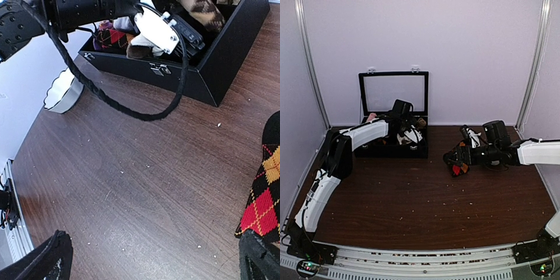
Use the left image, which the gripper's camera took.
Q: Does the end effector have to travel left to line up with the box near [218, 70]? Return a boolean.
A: False
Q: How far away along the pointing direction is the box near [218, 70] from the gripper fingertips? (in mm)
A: Approximately 176 millimeters
